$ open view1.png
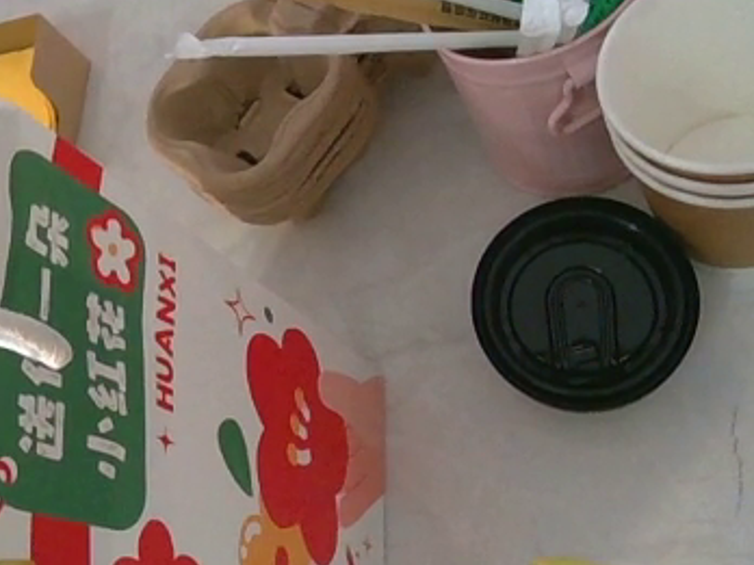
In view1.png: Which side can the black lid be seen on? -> Right.
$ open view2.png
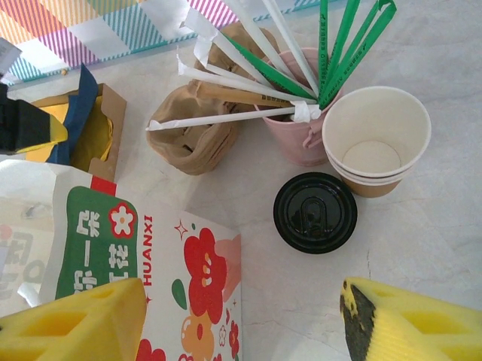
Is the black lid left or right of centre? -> Right.
